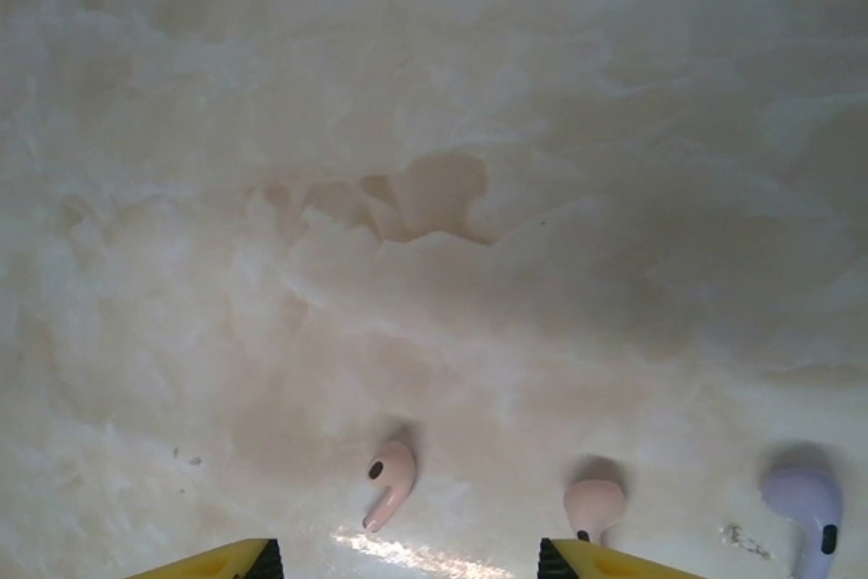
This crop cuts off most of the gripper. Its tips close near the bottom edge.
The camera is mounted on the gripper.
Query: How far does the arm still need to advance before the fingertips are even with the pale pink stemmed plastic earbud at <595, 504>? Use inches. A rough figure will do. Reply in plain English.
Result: To be level with the pale pink stemmed plastic earbud at <595, 504>, the gripper must still advance 2 inches.
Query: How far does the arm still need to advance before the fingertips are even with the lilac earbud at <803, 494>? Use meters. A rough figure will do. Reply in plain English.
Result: The approach depth from the fingertips to the lilac earbud at <803, 494> is about 0.04 meters.
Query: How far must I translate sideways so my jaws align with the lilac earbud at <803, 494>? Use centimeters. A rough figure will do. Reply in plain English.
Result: Lining my fingers up with the lilac earbud at <803, 494> takes a sideways move of 9 centimeters to the right.
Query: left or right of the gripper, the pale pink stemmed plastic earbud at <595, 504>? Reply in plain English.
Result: From the hand's current position, the pale pink stemmed plastic earbud at <595, 504> is to the right.
